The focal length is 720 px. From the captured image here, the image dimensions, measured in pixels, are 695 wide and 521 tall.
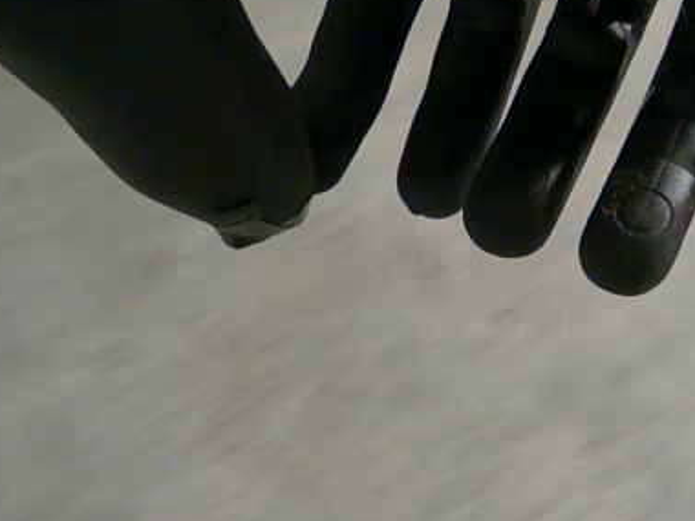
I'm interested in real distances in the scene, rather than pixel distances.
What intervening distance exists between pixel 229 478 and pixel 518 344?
23.2 centimetres

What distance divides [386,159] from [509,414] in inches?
8.44

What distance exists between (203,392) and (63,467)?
3.92 inches

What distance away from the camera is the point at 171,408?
0.498m

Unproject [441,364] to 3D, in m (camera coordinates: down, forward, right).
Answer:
(0.078, 0.532, 0.071)

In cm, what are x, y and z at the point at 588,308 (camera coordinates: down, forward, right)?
(3.8, 55.8, 19.1)

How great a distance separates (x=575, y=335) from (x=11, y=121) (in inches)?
17.28

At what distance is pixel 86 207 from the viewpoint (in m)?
0.514

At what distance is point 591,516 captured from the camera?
1.734 feet

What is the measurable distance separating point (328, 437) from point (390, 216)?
0.555 feet

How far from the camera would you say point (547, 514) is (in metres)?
0.523

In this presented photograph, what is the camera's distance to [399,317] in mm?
534

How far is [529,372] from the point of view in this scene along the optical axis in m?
0.541

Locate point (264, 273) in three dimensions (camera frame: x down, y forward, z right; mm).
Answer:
(9, 524, -59)

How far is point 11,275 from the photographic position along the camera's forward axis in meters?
0.498

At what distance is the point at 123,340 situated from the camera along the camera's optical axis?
50.1 cm

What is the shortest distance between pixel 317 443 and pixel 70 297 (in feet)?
0.641

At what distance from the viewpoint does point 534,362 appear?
0.543 metres
